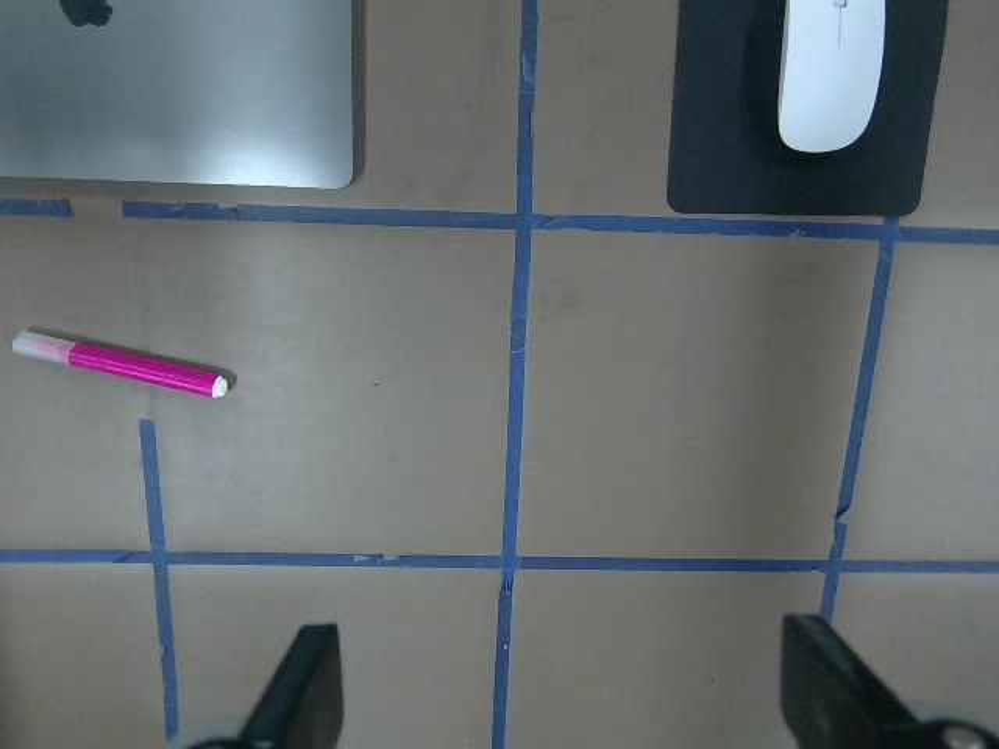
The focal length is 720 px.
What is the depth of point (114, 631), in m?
0.52
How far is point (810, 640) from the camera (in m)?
0.13
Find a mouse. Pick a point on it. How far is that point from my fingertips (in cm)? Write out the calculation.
Where the fingertips would meet: pixel (557, 640), depth ≈ 16.0 cm
Mouse: pixel (834, 38), depth ≈ 41.9 cm
Forward = object depth - fingertip depth = 41.9 - 16.0 = 25.9 cm
Right of the fingertips ≈ 17.9 cm
Down from the fingertips ≈ -25.3 cm
Distance = √(forward² + right² + down²) = √(25.9² + 17.9² + (-25.3)²) = 40.4 cm
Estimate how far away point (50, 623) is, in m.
0.52
